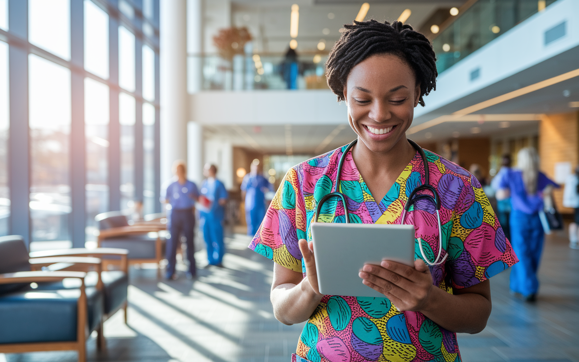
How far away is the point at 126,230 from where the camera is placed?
621 cm

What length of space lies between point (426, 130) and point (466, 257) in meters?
15.6

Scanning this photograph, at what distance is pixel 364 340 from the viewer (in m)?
1.03

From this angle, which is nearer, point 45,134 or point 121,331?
point 121,331

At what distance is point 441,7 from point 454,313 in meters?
14.9

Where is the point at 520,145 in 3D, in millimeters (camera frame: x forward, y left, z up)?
(16219, -8686, 1336)

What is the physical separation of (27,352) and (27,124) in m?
2.78

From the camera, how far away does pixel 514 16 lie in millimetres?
7180

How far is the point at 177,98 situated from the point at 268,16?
651cm

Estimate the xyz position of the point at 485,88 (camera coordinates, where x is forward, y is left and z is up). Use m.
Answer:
(8.10, -3.68, 1.75)

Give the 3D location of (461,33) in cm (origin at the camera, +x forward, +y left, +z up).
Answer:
(941, -375, 321)

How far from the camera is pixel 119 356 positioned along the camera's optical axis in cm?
351

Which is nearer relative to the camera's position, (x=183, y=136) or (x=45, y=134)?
(x=45, y=134)

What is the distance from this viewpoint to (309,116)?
11852 millimetres

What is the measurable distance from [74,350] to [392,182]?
9.92 feet

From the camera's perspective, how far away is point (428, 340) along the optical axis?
3.41 feet

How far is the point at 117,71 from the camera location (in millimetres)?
7812

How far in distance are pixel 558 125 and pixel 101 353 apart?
44.0 ft

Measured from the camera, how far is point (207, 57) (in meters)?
11.7

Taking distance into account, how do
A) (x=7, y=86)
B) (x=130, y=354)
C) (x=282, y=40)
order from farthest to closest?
(x=282, y=40)
(x=7, y=86)
(x=130, y=354)

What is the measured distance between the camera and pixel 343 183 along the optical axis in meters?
1.11

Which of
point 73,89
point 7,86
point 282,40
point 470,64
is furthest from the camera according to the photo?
point 282,40

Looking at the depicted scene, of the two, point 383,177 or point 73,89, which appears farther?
point 73,89
